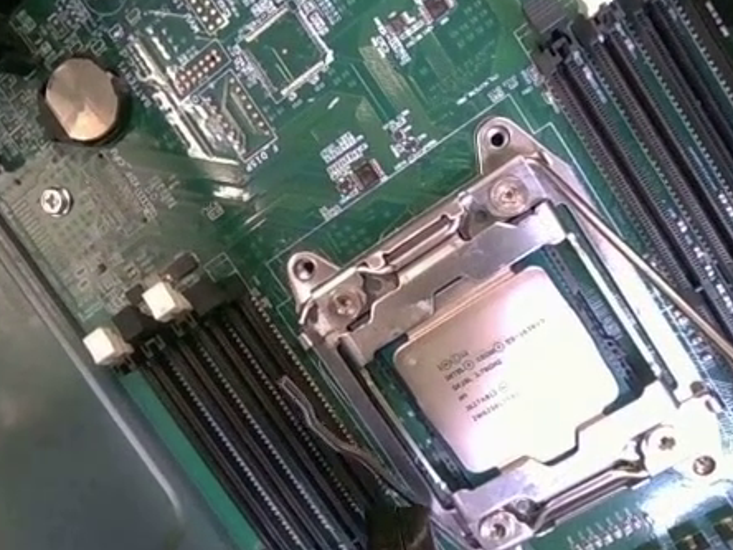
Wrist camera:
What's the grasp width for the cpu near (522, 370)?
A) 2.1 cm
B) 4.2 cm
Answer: B
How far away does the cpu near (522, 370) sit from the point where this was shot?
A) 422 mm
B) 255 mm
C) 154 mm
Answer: C
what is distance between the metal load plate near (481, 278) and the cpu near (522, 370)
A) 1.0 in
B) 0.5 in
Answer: A
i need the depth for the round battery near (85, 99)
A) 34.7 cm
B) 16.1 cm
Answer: B
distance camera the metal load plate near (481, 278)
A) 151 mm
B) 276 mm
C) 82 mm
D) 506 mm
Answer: A
